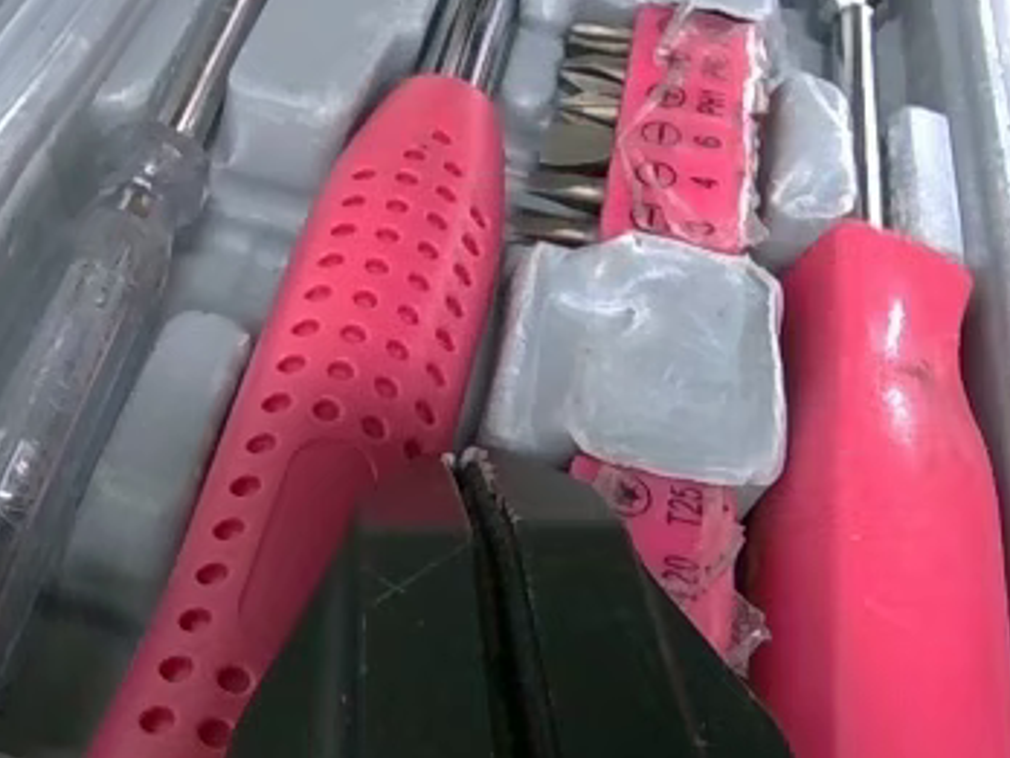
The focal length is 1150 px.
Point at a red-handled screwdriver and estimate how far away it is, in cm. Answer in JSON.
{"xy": [872, 541], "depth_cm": 10.6}
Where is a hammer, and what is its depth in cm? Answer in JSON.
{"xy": [358, 376], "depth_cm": 11.2}
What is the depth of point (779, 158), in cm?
14.4
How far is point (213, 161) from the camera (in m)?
0.13
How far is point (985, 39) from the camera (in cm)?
16.4
